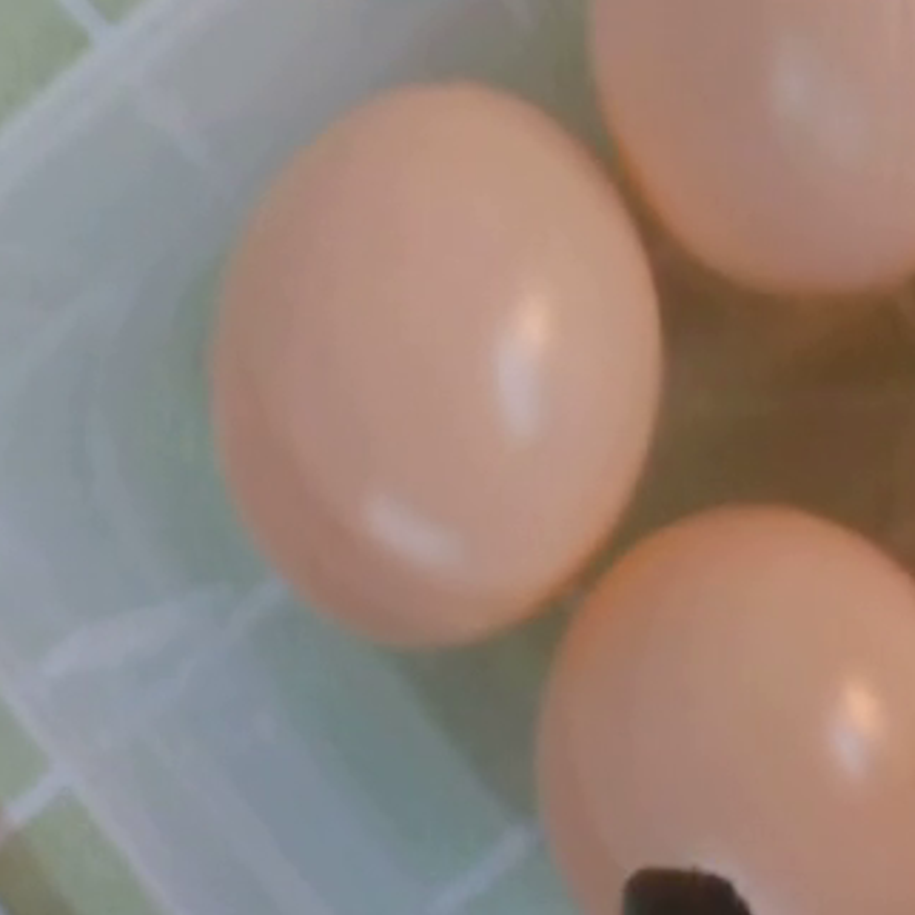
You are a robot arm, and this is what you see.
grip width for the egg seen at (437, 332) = 5cm
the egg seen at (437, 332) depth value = 15cm
